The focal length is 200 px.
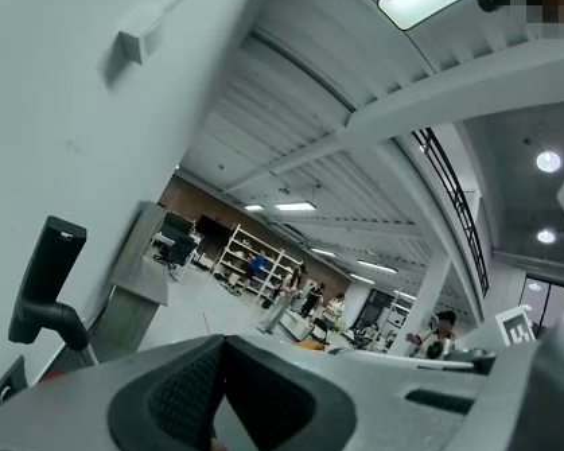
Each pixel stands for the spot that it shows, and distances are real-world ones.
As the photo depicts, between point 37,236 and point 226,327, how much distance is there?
2909mm

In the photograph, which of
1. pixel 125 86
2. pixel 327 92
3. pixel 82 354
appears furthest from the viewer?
pixel 327 92

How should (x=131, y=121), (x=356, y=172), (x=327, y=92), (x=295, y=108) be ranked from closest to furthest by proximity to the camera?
(x=131, y=121)
(x=327, y=92)
(x=295, y=108)
(x=356, y=172)

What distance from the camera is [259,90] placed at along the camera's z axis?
188.3cm

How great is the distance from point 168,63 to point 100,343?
170.7 centimetres

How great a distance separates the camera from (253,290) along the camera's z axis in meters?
4.352

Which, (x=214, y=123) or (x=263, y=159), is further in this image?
(x=263, y=159)

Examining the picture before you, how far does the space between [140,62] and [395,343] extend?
11.646ft

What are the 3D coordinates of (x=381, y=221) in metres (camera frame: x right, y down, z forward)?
(1.647, -0.077, 3.376)

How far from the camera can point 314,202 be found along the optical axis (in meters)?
3.903

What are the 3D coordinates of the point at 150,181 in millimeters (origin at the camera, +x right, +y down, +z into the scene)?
(-816, -300, 1094)

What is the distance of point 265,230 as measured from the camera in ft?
15.130

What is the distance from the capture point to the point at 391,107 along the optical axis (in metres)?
1.344

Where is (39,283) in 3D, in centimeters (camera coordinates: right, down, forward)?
(-26.1, 6.3, 11.7)

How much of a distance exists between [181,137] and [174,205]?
2947 millimetres

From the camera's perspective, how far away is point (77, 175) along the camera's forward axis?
1.045 feet

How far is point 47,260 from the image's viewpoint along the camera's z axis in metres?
0.118

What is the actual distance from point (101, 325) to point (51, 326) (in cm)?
142.3

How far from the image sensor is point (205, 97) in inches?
51.23

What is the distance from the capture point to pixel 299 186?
11.587ft

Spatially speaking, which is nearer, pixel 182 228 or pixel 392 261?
pixel 182 228

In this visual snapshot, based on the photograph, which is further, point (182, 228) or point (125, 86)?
point (182, 228)

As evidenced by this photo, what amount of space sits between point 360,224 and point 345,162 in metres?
1.574
